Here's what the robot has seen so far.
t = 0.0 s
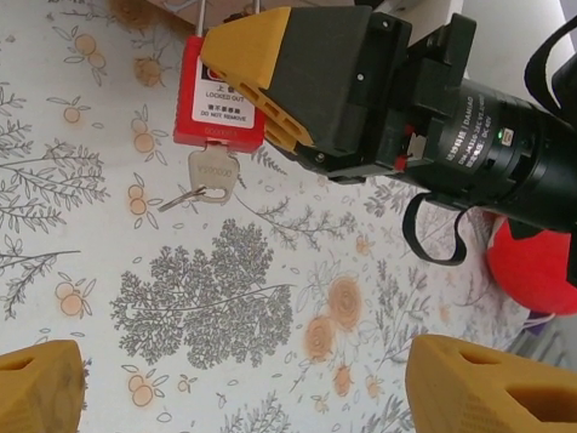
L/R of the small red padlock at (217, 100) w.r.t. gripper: left
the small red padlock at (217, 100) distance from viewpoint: 20.7 cm
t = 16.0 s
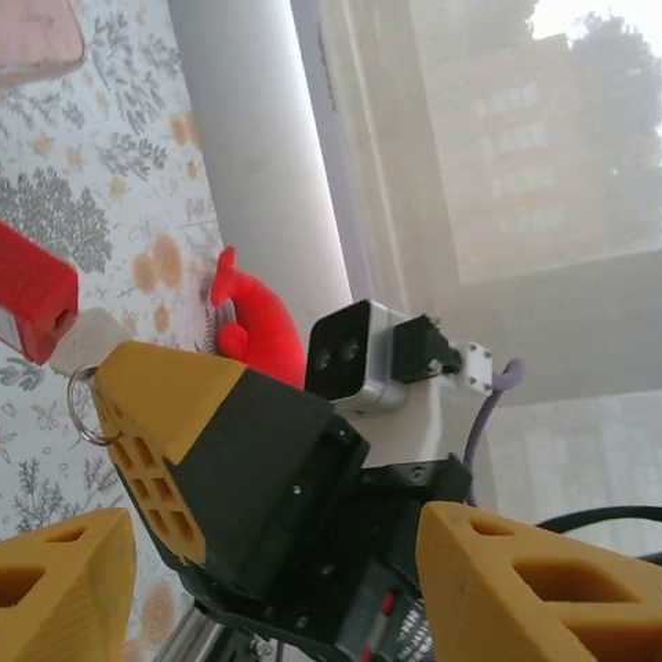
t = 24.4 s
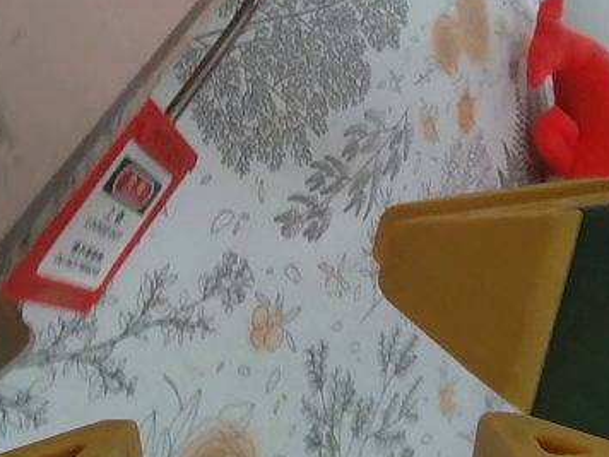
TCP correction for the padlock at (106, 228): 4.1 cm to the left, 0.7 cm up
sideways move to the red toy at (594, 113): 17.8 cm to the right
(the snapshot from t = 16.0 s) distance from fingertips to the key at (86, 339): 9.4 cm
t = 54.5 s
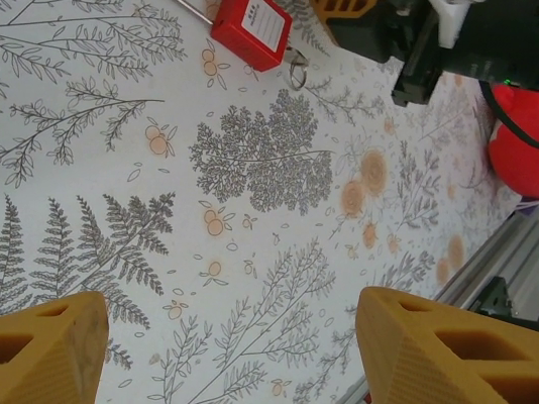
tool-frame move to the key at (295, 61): 4.9 cm to the right, 1.3 cm up, 23.0 cm forward
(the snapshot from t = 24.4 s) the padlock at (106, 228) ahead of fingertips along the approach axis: 5.3 cm
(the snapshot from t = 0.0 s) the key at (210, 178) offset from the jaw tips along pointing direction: 11.8 cm
